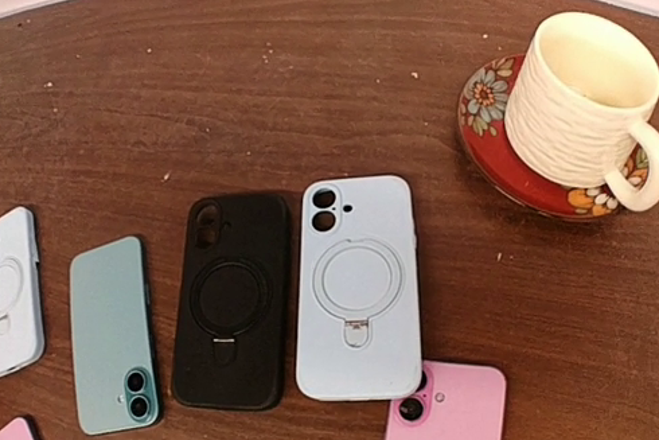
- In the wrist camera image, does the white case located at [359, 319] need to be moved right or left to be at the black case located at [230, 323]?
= left
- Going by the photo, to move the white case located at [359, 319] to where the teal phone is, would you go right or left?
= left
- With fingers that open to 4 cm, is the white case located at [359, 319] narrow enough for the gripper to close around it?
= no
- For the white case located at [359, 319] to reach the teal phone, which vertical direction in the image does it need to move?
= down
